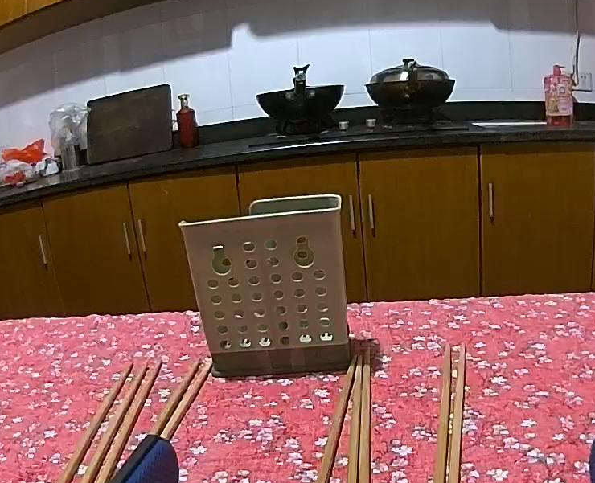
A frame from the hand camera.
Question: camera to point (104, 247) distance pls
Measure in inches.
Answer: 64.5 inches.

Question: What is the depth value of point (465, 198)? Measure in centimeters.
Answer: 147.8 centimeters.

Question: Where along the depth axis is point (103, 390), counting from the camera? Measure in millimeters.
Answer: 429 millimeters.

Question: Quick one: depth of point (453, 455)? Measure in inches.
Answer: 11.2 inches.

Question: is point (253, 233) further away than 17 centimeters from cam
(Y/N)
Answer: Y.

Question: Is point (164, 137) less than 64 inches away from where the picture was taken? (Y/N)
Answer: N.

